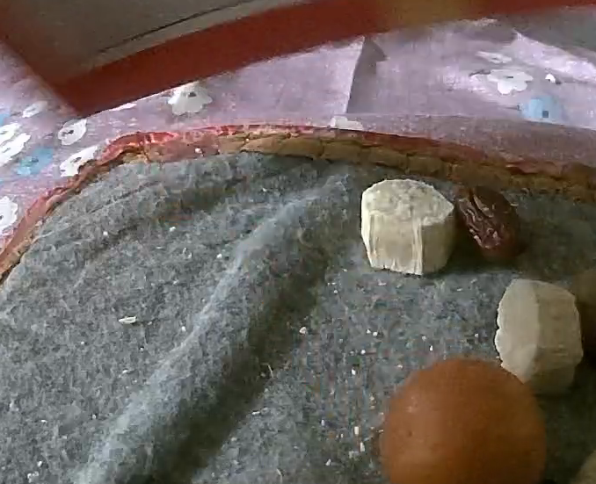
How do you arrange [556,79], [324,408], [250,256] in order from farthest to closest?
[556,79] > [250,256] > [324,408]

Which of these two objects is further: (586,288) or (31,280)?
(31,280)

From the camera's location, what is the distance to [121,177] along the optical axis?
0.205 m

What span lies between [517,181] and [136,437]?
0.153m

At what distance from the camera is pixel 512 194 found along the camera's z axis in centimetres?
18.3

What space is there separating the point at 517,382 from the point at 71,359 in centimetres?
11.9

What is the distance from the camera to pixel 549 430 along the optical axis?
11.9 centimetres

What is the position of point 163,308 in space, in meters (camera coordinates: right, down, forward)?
(-0.040, 0.019, 0.156)

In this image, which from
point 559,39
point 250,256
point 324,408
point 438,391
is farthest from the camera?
point 559,39

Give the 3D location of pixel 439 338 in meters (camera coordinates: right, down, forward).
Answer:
(0.039, 0.026, 0.142)

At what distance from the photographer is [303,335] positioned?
0.479ft

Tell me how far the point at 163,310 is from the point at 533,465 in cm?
11.0

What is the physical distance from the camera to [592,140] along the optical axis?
21.9 cm

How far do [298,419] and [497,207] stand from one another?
8.6 cm

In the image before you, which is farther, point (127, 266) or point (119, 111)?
point (119, 111)

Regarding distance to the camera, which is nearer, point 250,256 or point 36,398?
point 36,398

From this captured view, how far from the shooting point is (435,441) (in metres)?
0.092

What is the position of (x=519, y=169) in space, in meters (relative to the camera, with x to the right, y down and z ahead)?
(0.082, -0.030, 0.191)

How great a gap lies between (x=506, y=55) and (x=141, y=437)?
0.283m

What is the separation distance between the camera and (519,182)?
187mm

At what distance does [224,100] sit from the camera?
0.266 metres

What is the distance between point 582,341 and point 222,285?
0.100 metres

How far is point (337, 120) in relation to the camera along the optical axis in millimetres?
232
